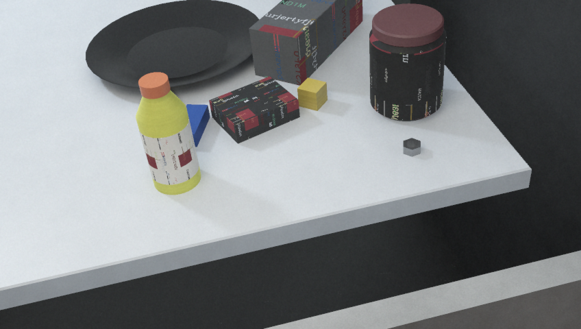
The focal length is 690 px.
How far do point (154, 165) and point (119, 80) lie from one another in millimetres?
233

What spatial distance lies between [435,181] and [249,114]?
23.3cm

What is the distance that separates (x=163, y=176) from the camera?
0.741m

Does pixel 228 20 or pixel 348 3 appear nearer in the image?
pixel 348 3

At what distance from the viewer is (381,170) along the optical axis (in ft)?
2.490

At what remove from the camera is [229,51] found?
983 millimetres

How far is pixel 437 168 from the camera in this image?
754mm

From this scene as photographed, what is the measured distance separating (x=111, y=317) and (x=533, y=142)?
1130 mm

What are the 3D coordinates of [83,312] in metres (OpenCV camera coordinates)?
(-0.542, 0.388, 1.800)

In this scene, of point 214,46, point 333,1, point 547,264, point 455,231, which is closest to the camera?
point 547,264

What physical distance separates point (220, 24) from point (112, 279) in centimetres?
48.4

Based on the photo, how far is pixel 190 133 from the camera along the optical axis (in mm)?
731

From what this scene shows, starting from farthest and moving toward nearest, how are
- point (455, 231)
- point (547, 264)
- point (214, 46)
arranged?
point (455, 231) → point (214, 46) → point (547, 264)

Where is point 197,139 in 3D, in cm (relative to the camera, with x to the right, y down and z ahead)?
(-11.1, -3.0, 82.2)

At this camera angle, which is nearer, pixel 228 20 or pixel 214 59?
pixel 214 59

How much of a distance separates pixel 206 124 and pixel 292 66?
5.43 inches

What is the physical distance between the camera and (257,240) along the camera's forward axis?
710 mm

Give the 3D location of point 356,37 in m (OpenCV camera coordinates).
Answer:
(0.096, -0.184, 0.994)

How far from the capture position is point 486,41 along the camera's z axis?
1.391 meters

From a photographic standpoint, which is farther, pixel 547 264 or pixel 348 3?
pixel 348 3

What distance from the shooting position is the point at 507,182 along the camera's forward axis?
74.6cm

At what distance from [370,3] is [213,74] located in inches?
12.16

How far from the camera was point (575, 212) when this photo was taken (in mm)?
1193
